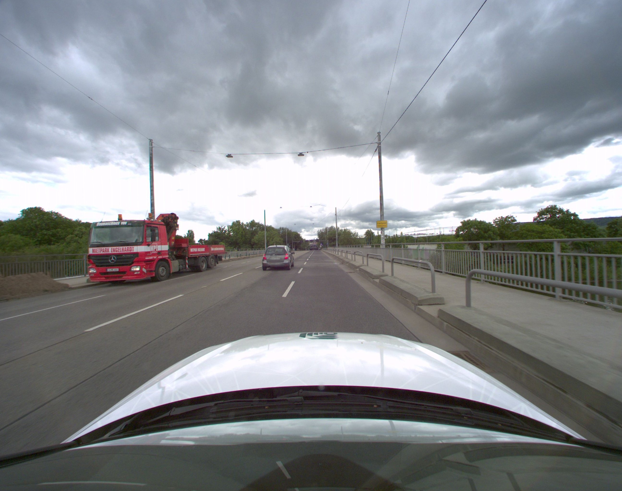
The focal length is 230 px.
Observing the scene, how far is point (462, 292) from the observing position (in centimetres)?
605

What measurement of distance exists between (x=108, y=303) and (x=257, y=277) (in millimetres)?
5383

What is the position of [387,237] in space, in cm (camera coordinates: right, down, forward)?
(2000, -188, 6431)

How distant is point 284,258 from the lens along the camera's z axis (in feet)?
45.2

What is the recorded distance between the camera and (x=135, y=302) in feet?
21.3

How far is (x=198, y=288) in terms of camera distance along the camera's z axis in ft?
26.9

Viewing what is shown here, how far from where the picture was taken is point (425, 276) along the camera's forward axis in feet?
29.6

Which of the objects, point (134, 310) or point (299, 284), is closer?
point (134, 310)

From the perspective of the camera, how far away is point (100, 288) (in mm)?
9738

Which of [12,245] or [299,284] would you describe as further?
[12,245]

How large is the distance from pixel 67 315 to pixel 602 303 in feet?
36.0

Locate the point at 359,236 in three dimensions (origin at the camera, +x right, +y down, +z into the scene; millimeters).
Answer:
(12359, -2151, 64975)

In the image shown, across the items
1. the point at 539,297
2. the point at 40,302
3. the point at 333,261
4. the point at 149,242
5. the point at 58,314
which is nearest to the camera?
the point at 539,297

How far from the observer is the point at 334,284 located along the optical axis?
9.01m

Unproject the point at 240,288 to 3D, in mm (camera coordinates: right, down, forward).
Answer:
(-2675, 1559, 8258)

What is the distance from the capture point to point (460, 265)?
28.0ft

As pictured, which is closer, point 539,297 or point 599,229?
point 539,297

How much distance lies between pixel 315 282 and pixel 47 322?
7.23 meters

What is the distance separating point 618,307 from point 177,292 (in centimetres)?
1046

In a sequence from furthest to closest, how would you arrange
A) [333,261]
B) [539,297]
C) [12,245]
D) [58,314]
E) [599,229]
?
[12,245], [599,229], [333,261], [58,314], [539,297]

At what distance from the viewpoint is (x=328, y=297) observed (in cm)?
667

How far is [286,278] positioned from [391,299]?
5346mm

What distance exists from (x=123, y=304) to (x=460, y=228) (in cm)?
7881
